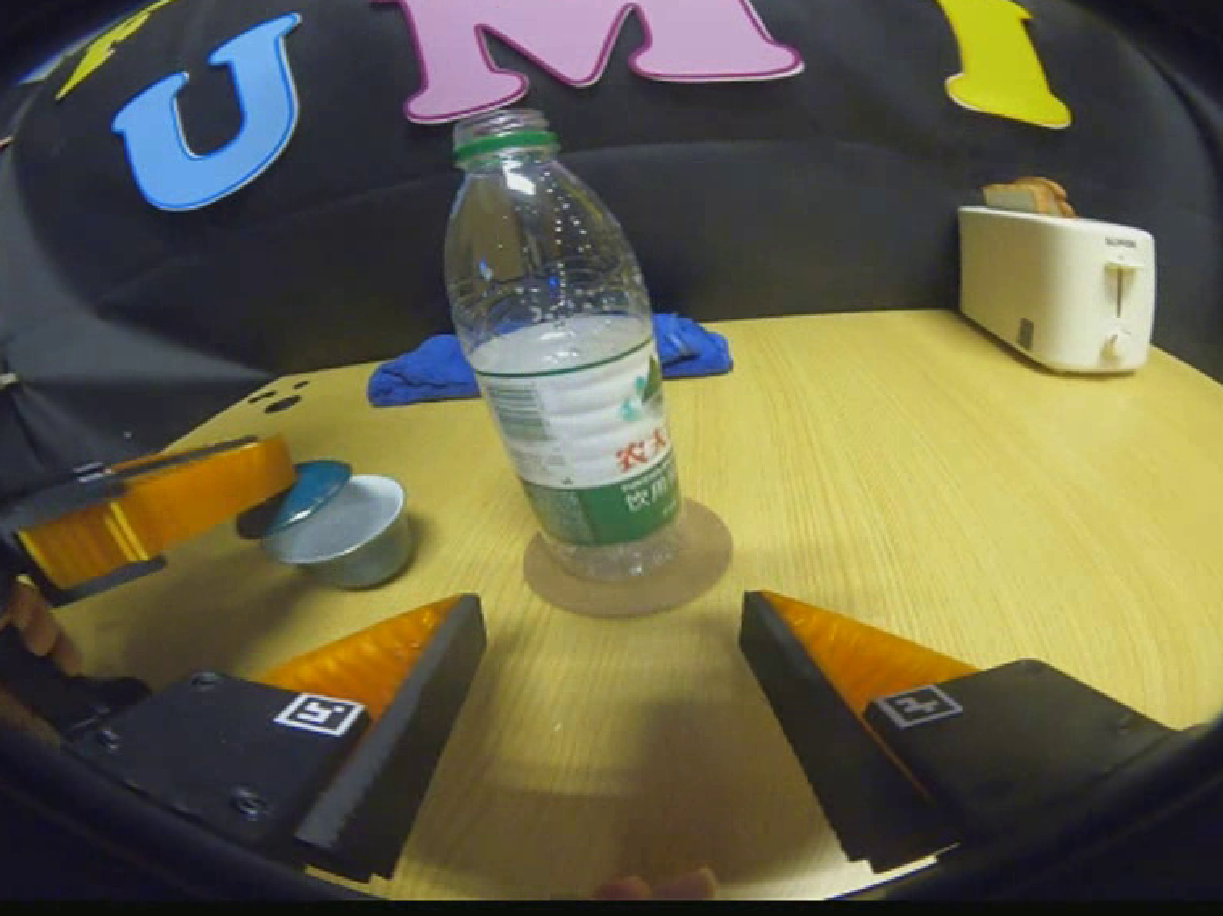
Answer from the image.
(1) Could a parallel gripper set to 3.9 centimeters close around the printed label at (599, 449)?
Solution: No.
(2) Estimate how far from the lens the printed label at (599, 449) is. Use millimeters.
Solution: 192 millimeters.
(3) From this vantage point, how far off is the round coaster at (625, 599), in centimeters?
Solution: 23.5 centimeters.
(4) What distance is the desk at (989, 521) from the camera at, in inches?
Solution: 8.8 inches.
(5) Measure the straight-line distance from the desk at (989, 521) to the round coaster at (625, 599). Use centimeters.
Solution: 20.2 centimeters.
